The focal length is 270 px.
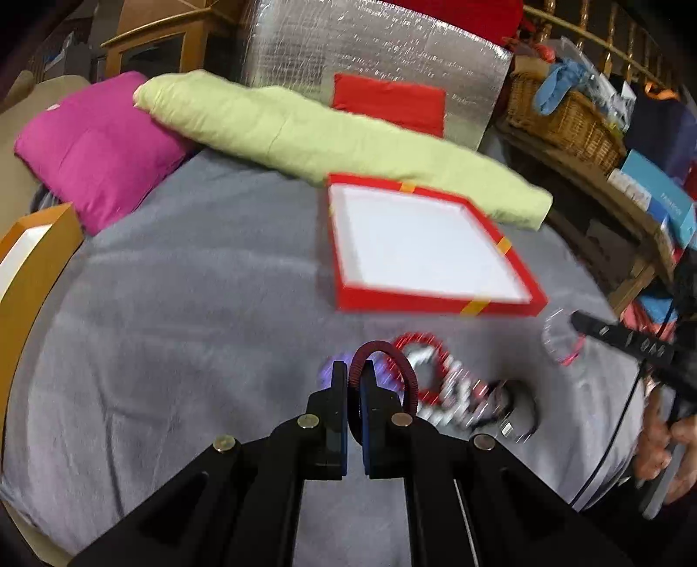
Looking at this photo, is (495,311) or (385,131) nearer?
(495,311)

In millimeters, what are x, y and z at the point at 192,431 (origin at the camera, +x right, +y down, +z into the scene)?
(-102, 86, 138)

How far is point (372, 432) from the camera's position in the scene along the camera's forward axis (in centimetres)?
7.3

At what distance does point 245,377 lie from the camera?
6.82 inches

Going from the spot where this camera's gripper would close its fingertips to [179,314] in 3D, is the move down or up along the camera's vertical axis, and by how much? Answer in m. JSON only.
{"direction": "up", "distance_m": 0.022}

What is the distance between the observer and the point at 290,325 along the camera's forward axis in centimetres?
21.3

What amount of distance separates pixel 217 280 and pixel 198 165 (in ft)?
0.948

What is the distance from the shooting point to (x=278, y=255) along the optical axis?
10.62 inches

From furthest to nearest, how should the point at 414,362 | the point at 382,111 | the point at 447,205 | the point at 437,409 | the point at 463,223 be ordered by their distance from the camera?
1. the point at 382,111
2. the point at 447,205
3. the point at 463,223
4. the point at 414,362
5. the point at 437,409

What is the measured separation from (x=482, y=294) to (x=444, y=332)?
9.2cm

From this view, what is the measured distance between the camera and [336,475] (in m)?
0.065

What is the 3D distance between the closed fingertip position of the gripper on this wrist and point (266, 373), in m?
0.077

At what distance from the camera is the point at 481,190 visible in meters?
0.462

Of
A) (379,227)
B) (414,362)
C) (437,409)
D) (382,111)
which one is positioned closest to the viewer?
(437,409)

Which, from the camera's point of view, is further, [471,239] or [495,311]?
[471,239]

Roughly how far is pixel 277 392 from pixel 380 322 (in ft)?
0.357

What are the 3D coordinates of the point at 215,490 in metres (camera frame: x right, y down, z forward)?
(-0.032, 0.046, 0.047)

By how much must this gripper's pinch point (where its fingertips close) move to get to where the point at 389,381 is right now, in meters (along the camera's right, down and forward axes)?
(0.030, 0.025, 0.057)

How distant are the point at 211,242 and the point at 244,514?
0.278 m

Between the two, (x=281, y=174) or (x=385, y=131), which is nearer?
(x=281, y=174)

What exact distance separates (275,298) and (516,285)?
316 millimetres

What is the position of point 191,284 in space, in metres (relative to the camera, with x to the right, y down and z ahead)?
(-0.146, -0.014, 0.219)

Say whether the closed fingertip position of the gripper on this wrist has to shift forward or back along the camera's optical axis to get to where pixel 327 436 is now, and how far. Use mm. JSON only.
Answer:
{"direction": "back", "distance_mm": 57}

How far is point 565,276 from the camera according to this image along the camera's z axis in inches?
16.42

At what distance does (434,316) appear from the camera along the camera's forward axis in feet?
0.827

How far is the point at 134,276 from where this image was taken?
20.9 centimetres

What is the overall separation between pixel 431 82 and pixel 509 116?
1.023ft
